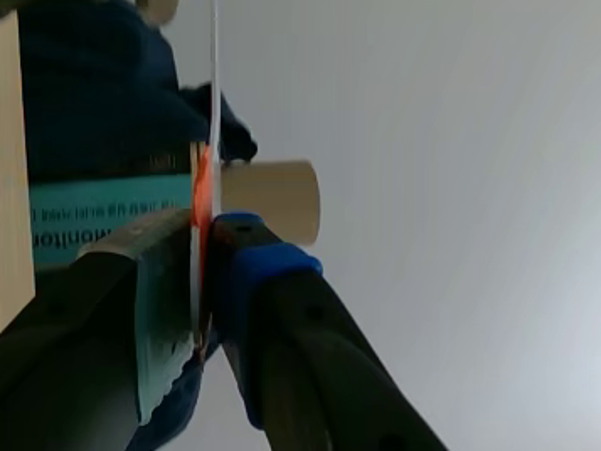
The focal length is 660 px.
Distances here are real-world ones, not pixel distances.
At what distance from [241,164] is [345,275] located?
696 millimetres

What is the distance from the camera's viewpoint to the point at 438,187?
3.653ft

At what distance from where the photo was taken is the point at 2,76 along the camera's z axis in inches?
15.89

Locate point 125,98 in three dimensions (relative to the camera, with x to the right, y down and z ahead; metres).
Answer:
(-0.136, -0.098, 0.503)

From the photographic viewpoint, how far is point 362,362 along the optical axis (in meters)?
0.080

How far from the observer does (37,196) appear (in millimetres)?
506

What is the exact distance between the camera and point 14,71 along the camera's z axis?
0.422 meters

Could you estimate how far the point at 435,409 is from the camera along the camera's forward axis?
1628 millimetres

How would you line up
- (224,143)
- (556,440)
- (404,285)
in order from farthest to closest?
(556,440) → (404,285) → (224,143)

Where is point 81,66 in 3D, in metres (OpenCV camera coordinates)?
(-0.171, -0.125, 0.505)

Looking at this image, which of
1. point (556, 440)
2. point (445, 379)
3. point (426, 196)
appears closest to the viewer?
point (426, 196)

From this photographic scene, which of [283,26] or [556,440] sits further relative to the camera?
[556,440]

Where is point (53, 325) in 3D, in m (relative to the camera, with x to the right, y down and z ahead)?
(-0.032, 0.013, 0.083)

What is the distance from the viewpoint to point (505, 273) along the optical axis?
1276 millimetres

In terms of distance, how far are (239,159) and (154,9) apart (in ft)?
1.534

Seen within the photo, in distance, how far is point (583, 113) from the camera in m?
1.019

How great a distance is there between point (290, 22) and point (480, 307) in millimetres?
737

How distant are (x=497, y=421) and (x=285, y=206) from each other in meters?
1.313

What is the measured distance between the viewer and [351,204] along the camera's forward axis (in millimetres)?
1133

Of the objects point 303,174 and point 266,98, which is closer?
point 303,174

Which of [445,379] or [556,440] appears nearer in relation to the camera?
[445,379]

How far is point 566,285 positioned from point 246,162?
3.019ft

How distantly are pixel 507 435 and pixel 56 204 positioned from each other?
4.997ft
